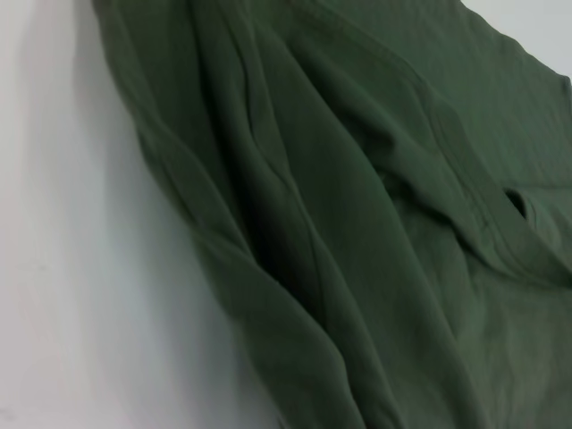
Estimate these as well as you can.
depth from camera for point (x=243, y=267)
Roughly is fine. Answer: 23 centimeters
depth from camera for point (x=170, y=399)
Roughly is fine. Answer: 20 centimeters
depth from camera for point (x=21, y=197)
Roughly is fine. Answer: 19 centimeters
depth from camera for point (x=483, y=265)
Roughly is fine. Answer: 36 centimeters
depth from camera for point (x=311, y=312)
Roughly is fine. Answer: 24 centimeters
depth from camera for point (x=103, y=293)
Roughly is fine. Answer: 19 centimeters
